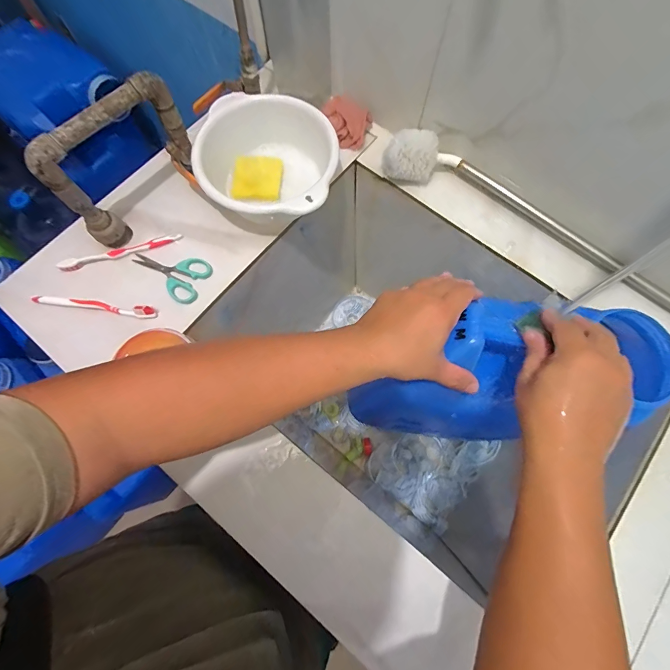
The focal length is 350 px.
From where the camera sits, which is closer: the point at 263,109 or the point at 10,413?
the point at 10,413

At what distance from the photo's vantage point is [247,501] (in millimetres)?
440

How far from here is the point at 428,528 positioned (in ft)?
2.564

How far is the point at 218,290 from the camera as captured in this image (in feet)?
1.704

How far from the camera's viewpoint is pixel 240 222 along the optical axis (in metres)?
0.546

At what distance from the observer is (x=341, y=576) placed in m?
0.407

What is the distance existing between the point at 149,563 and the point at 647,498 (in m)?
0.574

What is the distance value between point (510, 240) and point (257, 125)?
0.432m

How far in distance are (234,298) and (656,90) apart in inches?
22.29

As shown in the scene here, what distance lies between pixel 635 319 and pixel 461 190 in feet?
1.010

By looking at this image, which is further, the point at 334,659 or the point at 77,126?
the point at 334,659

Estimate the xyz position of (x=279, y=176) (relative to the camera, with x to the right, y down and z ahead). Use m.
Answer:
(-0.086, -0.247, 0.549)

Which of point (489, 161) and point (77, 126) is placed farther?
point (489, 161)

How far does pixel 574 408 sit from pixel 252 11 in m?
0.764

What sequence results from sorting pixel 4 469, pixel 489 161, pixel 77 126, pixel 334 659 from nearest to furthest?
pixel 4 469
pixel 77 126
pixel 489 161
pixel 334 659

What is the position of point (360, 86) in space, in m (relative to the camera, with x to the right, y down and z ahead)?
(0.042, -0.407, 0.576)

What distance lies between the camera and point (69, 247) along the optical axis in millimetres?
516

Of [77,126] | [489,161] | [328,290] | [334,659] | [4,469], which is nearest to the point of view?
[4,469]

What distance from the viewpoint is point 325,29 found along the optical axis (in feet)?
1.762

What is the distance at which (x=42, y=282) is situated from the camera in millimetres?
517

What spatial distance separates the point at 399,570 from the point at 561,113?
0.569 metres

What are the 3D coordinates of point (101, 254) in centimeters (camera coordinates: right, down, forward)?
(-34.9, -12.0, 52.5)

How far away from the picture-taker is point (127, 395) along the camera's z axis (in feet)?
0.808
